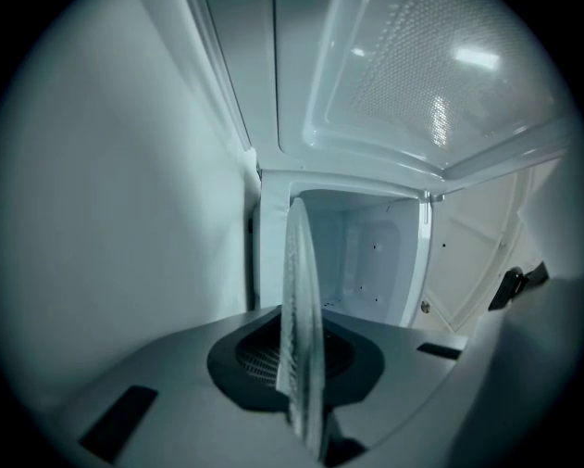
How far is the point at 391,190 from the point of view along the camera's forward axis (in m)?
0.14

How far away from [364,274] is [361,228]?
0.11 metres

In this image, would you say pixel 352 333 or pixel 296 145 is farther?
pixel 296 145

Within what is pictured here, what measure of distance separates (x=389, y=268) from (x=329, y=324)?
207 mm

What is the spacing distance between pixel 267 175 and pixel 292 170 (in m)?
0.03

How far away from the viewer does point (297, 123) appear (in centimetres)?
6.8

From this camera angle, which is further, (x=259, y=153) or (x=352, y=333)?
(x=259, y=153)

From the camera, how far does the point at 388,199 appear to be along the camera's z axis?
18.7 centimetres

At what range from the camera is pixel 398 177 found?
11.2cm

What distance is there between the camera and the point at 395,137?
7.5 centimetres

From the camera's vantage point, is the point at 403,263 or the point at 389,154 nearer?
the point at 389,154

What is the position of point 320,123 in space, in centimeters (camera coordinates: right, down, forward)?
(1.8, -7.0, 7.4)

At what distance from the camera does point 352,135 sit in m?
0.08

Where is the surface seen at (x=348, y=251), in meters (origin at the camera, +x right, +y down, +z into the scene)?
(0.161, 0.050, 0.380)

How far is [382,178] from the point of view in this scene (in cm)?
11.9

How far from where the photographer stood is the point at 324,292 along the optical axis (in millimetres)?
411

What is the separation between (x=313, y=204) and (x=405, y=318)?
0.32 m
